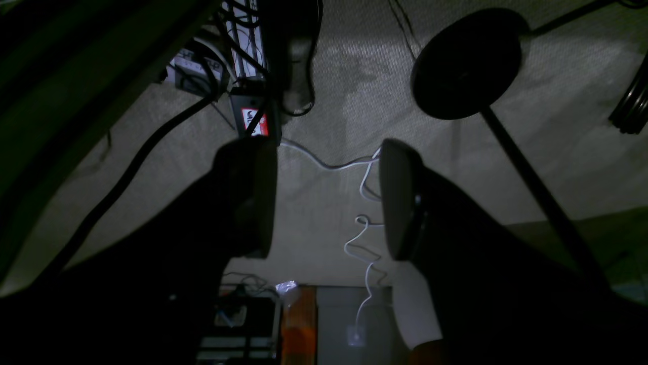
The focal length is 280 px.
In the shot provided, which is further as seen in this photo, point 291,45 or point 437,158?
point 437,158

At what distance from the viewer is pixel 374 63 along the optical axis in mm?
585

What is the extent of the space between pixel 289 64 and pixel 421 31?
271 mm

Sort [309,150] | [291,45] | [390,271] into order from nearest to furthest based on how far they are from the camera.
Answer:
1. [291,45]
2. [309,150]
3. [390,271]

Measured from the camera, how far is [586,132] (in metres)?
0.729

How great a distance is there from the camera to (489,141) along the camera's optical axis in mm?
749

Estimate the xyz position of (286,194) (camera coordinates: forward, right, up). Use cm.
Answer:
(90.3, -12.2, -3.9)

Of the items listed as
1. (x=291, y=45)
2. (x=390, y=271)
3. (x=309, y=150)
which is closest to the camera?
(x=291, y=45)

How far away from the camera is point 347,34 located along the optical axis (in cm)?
54.1

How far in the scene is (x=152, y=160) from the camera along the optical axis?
0.788m

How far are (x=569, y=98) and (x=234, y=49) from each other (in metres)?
0.771

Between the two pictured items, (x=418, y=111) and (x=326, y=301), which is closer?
(x=418, y=111)

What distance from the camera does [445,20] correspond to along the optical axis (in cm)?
52.2

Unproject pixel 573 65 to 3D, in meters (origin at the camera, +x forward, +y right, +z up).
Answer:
(0.593, 0.541, 0.254)

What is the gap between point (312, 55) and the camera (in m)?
0.569

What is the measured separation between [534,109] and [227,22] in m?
0.724

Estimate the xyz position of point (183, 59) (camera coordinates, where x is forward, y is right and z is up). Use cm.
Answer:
(56.8, -28.9, 25.3)

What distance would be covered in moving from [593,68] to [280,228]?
97.2 centimetres

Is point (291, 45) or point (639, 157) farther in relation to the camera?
point (639, 157)

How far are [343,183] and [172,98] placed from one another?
509 millimetres

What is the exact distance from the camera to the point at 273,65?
583 millimetres

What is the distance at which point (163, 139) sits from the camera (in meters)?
0.733

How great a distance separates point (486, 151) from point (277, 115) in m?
0.582
